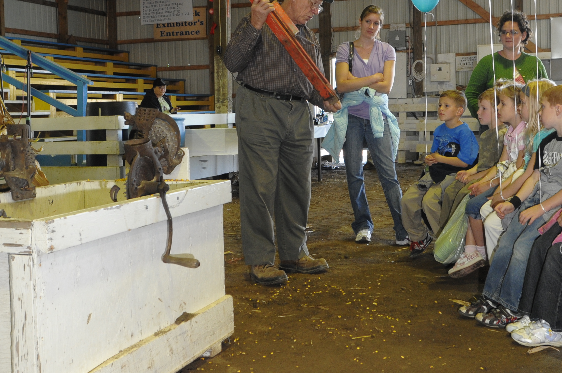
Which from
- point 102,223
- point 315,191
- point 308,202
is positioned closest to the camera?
point 102,223

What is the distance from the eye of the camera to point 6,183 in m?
2.29

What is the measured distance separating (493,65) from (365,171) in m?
6.46

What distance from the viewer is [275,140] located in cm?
360

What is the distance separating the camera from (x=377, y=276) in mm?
3733

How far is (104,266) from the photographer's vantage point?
6.43 ft

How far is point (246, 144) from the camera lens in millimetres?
3568

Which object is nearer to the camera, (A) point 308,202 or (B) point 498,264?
(B) point 498,264

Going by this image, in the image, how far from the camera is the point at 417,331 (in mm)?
2812

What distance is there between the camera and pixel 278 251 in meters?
3.89

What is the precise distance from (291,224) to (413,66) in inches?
404

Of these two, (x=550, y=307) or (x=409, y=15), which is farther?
(x=409, y=15)

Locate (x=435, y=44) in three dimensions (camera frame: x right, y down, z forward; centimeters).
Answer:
(311, -286, 1379)

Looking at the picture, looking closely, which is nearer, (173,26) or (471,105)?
(471,105)

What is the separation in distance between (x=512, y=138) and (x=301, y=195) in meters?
1.15

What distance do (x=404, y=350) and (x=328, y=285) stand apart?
39.0 inches

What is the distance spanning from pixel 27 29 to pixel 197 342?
46.8 ft

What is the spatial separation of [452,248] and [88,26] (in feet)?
48.5

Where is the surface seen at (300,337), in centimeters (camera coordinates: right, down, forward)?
(8, 59, 275)

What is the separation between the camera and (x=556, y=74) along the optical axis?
507 inches

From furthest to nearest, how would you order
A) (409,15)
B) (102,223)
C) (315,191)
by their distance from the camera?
(409,15)
(315,191)
(102,223)

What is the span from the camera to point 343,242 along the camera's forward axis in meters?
4.74

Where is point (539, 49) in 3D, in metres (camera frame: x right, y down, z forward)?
(4.97, -2.64, 13.12)
